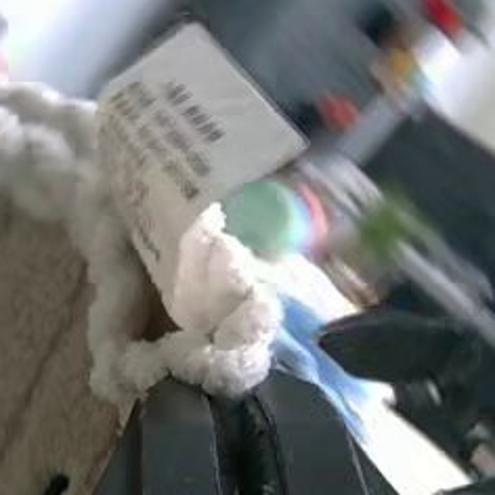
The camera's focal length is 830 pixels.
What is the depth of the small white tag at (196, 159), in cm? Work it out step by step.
Actual span ~ 2.1 cm
Opposite edges: (128, 222), (263, 99)
Span in pixels = sqrt((263 - 128)**2 + (222 - 99)**2) = 183 px
Distance from the camera = focal length * actual span / span in pixels = 830 * 2.1 / 183 = 9.5 cm
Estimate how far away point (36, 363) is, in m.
0.113
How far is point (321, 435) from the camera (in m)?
0.076
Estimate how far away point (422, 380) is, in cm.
28.7
